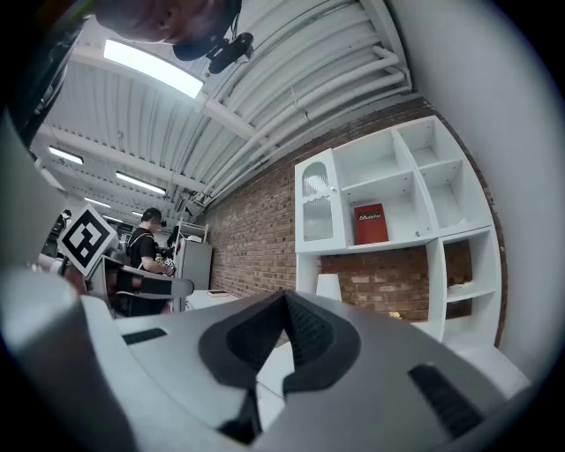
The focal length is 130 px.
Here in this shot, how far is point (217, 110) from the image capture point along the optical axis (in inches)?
48.09

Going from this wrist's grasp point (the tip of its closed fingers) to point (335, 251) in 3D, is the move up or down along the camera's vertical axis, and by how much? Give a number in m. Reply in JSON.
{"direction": "down", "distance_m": 0.086}

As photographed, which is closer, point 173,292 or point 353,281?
point 173,292

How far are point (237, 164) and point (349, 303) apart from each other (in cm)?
239.1

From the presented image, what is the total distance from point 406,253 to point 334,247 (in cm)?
49.3

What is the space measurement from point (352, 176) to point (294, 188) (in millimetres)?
639

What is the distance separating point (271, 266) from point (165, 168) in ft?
10.791

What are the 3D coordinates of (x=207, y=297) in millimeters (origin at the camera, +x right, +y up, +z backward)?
(-945, -892, -1391)

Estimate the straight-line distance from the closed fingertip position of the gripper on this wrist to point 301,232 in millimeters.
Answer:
690

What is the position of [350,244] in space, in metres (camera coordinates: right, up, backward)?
(0.357, -0.100, -0.671)

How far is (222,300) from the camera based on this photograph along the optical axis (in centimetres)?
136.0

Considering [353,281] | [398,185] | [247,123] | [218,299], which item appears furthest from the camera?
[247,123]

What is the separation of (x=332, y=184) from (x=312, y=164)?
0.821ft

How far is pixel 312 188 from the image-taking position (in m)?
0.815

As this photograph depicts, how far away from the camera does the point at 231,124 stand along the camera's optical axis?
1.387m

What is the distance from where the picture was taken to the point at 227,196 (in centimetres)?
265.2

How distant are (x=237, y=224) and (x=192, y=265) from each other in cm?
114.6

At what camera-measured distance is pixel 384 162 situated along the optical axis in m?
0.763

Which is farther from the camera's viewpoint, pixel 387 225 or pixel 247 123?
pixel 247 123

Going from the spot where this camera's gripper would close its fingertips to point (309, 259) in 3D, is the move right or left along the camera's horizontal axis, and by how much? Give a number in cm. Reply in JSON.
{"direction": "right", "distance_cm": 17.3}

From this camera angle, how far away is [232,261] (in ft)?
6.097

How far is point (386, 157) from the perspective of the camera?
75.0cm

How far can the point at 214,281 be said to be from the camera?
2137mm

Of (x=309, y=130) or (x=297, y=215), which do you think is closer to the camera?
(x=297, y=215)

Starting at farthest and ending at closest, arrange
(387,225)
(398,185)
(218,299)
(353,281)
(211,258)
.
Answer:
(211,258) > (218,299) > (353,281) > (387,225) > (398,185)

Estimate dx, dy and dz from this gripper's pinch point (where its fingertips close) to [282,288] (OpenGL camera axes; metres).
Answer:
(-0.017, -0.531, -1.065)

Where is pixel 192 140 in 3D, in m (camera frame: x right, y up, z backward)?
(-1.568, 1.438, -1.761)
